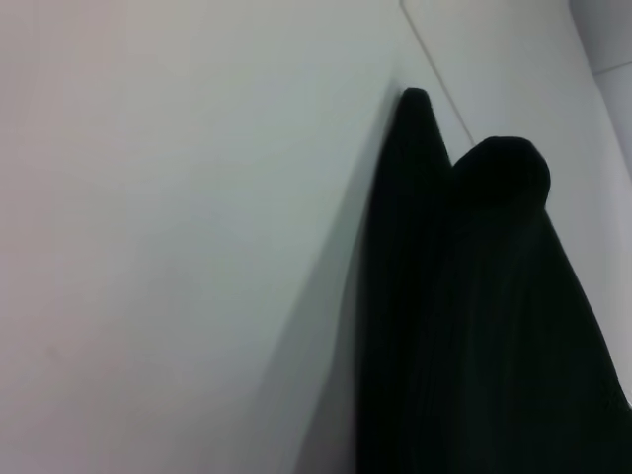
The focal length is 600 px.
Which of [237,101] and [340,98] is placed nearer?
[237,101]

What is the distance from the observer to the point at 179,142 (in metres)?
0.164

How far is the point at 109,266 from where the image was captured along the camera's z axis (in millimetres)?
137

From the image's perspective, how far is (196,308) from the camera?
0.156 m

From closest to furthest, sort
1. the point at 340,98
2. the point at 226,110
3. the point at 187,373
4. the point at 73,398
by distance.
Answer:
the point at 73,398
the point at 187,373
the point at 226,110
the point at 340,98

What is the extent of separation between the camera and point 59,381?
0.398 feet

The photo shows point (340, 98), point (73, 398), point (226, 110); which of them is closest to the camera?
point (73, 398)

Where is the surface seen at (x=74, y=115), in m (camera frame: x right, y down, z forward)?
(-0.053, -0.029, 0.137)

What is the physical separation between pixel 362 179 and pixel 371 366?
7.7 centimetres

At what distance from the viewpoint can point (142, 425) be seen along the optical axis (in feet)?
0.445

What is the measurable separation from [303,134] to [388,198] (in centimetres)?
5.5

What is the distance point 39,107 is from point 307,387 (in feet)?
0.364

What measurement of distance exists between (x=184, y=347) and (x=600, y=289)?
1.895 feet

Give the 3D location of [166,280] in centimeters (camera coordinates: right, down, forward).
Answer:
(-3.5, 1.0, 15.0)

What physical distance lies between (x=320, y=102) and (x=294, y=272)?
0.074 metres

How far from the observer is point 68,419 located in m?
0.121

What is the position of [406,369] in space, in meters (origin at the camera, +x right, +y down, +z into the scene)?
(0.036, 0.048, 0.223)

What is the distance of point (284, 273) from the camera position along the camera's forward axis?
0.628ft

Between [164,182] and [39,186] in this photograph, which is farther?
[164,182]

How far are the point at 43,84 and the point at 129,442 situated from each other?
8.0cm

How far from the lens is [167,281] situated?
0.492 feet

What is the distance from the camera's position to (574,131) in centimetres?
67.5

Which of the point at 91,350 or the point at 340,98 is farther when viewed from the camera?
the point at 340,98
